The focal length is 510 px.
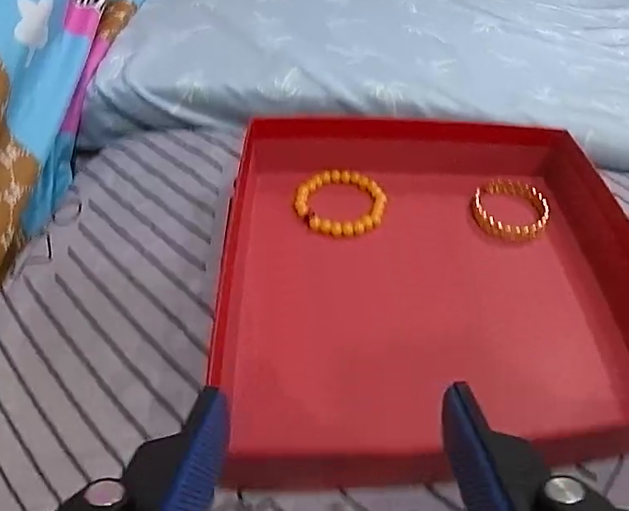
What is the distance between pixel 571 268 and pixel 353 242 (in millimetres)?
149

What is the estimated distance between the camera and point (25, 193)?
32.8cm

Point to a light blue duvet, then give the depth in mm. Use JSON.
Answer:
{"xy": [457, 31], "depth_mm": 513}

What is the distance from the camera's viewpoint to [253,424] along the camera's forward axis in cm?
23.5

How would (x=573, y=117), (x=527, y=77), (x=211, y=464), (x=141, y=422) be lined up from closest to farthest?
(x=211, y=464) < (x=141, y=422) < (x=573, y=117) < (x=527, y=77)

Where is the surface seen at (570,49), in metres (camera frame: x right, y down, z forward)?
(0.298, -0.244, 0.507)

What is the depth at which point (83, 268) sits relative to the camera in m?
0.308

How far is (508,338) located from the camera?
0.270 metres

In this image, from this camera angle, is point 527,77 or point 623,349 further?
point 527,77

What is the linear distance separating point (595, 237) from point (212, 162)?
11.36 inches

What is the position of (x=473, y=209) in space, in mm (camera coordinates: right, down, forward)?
(111, -32, 343)

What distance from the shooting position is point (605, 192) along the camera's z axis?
295 mm

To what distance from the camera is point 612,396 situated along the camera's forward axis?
9.40 inches

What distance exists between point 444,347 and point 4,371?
252mm

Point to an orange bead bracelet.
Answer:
(340, 204)

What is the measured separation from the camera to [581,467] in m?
0.211

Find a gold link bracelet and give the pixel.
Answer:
(511, 210)

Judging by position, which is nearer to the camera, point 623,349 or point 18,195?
point 623,349

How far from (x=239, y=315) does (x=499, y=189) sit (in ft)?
0.709

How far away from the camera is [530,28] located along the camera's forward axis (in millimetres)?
539
